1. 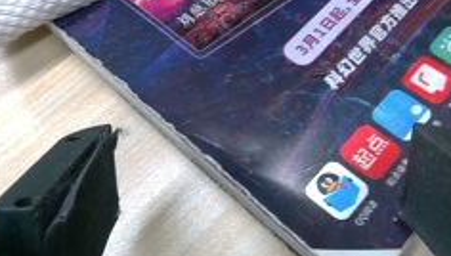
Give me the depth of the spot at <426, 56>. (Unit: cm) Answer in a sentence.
The distance from the camera to the spot at <426, 56> is 12.6 cm.
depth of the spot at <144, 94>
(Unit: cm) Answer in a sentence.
The depth at the spot at <144, 94> is 12.7 cm.
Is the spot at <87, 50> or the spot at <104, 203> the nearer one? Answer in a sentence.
Checking the spot at <87, 50> against the spot at <104, 203>, the one with less depth is the spot at <104, 203>.
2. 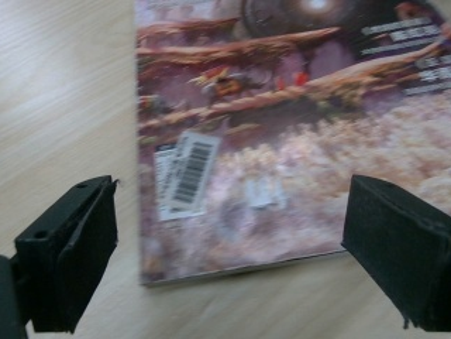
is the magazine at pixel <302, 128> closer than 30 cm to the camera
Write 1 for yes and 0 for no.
1
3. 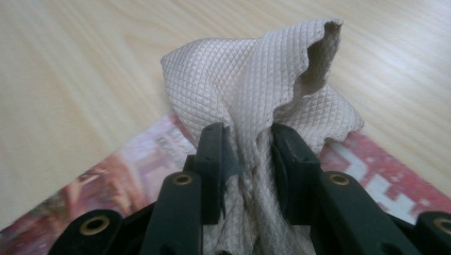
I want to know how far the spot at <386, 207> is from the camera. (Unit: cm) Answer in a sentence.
The spot at <386, 207> appears at a camera distance of 10.4 cm.
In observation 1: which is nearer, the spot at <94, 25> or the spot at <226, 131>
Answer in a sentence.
Of the spot at <94, 25> and the spot at <226, 131>, the camera is closer to the spot at <226, 131>.
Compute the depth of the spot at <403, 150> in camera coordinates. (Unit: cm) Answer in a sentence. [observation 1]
The spot at <403, 150> has a depth from the camera of 11.5 cm.
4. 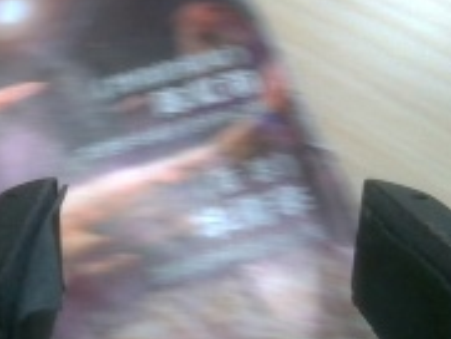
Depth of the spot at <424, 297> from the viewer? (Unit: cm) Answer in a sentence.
The depth of the spot at <424, 297> is 8.1 cm.
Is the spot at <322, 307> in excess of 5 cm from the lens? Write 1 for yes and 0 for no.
1
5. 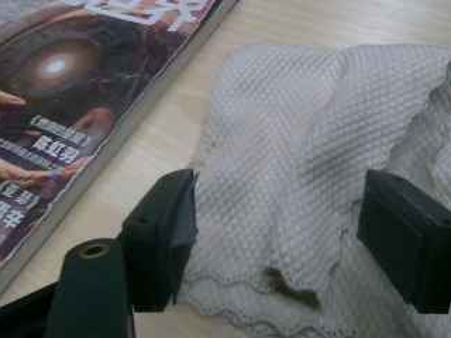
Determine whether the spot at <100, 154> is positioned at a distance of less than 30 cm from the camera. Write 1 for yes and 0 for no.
1
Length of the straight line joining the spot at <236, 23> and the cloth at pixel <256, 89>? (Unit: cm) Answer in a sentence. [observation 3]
The direct distance between the spot at <236, 23> and the cloth at pixel <256, 89> works out to 10.8 cm.
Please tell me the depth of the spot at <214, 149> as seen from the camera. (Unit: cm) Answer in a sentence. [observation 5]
The spot at <214, 149> sits 14.1 cm from the camera.
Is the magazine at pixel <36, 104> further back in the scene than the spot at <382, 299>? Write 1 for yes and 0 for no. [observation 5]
1
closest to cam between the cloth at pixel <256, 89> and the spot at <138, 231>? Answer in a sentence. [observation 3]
Looking at the cloth at pixel <256, 89> and the spot at <138, 231>, what sits nearer the lens is the spot at <138, 231>.
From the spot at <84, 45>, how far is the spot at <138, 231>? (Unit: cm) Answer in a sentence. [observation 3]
Between the spot at <84, 45> and the spot at <138, 231>, the distance is 15.4 cm.
